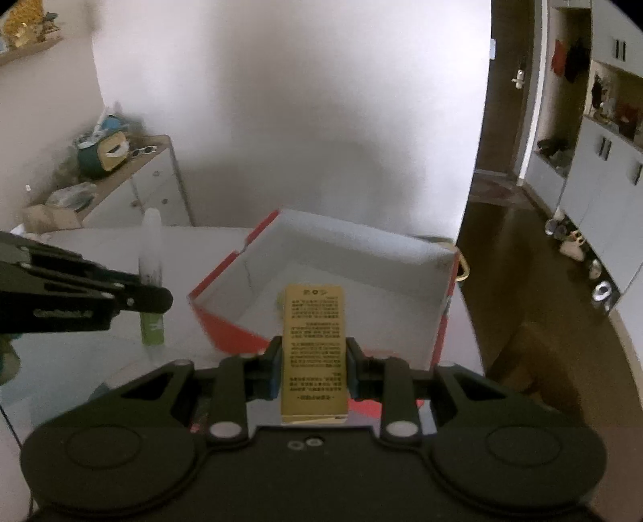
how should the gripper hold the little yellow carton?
squeeze it gently by its two sides so the thin card doesn't get crushed.
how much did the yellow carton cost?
can't tell from the photo
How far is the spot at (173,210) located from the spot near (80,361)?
Approx. 953 mm.
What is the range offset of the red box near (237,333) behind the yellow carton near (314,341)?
Approx. 164 mm.
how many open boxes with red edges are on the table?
just one
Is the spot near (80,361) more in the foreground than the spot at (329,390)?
No.
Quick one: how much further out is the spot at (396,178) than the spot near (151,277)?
Approx. 936 mm.
